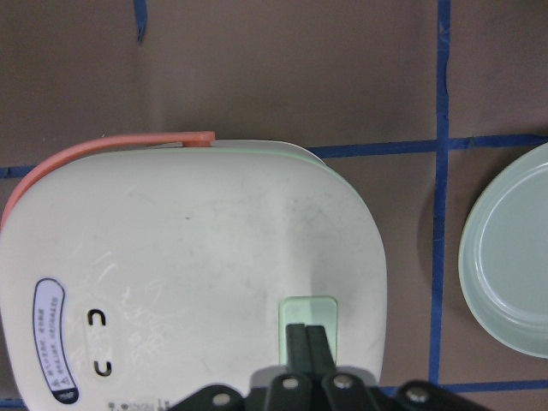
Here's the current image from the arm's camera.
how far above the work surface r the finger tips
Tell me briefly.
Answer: The drop is 7.9 inches.
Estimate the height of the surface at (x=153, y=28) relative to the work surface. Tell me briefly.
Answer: Its height is 0.0 inches.
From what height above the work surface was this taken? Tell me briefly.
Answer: It's 13.6 inches up.
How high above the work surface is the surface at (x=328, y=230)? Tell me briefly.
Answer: It's 7.2 inches up.
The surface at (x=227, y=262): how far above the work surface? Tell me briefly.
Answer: It's 7.3 inches up.
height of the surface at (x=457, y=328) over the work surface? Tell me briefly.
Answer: It's 0.0 inches up.
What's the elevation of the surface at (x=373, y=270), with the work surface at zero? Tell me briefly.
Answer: It's 7.0 inches up.
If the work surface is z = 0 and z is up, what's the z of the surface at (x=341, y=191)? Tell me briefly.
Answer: It's 6.8 inches up.
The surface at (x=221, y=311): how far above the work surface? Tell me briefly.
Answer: Its height is 7.4 inches.
